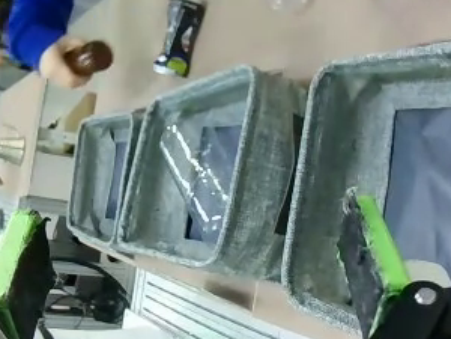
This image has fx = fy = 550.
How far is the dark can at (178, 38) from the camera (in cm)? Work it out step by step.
Actual size ≈ 12.2 cm
Edge pixels: (169, 74), (188, 1)
Size in pixels = sqrt((188 - 169)^2 + (74 - 1)^2) = 75 px
Depth = focal length * actual size / size in pixels = 550 * 12.2 / 75 = 89.5 cm
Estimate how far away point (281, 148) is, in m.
0.551
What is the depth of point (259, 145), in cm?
54.3
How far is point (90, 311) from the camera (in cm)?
250.4
